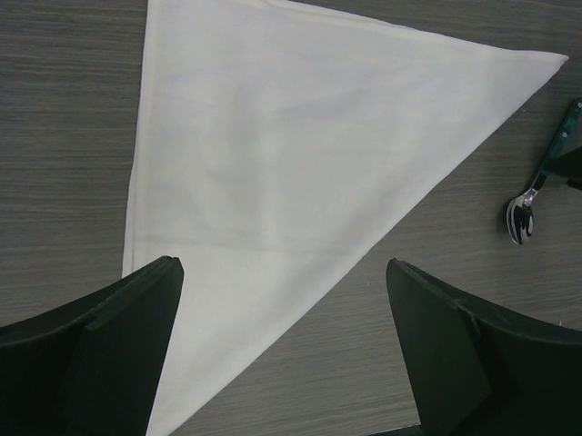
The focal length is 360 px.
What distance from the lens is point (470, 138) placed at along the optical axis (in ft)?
1.362

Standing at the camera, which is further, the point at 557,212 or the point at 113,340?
the point at 557,212

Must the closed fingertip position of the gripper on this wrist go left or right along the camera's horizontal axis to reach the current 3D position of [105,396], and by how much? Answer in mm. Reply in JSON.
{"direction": "left", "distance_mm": 42}

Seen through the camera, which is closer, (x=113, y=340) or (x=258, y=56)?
(x=113, y=340)

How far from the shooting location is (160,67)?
32.6 cm

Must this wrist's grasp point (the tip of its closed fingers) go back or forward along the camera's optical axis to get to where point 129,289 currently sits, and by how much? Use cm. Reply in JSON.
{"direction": "back", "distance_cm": 4.7}

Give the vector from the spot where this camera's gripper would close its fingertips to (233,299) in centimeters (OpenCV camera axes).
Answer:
(-5.5, 6.1, 20.7)

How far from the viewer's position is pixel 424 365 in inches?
4.27

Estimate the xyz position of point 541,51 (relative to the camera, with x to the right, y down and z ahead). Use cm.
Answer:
(30.8, -20.8, 43.5)

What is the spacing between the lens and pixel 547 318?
458 mm

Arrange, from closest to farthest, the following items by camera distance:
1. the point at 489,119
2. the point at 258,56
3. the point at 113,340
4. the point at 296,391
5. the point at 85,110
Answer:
the point at 113,340, the point at 85,110, the point at 258,56, the point at 296,391, the point at 489,119

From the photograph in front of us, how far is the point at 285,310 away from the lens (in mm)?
370

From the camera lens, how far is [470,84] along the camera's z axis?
1.351 feet

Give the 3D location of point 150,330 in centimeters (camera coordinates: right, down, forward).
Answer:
(-4.5, 3.5, 11.4)

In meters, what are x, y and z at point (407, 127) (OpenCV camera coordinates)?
(0.128, -0.102, 0.394)

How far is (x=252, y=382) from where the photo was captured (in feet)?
1.202

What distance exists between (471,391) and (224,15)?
0.364 m

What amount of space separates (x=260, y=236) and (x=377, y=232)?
130 millimetres

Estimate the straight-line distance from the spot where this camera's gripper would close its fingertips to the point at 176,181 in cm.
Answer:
22.1

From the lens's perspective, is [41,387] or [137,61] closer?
[41,387]

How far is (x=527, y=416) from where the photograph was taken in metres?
0.066

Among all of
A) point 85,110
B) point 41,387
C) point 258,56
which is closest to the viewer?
point 41,387

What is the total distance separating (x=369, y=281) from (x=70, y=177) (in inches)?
12.26

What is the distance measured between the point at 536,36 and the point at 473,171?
0.617 feet

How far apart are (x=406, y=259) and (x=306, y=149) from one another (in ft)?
0.551

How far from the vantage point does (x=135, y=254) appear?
33.1cm

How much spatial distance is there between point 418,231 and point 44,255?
14.78 inches
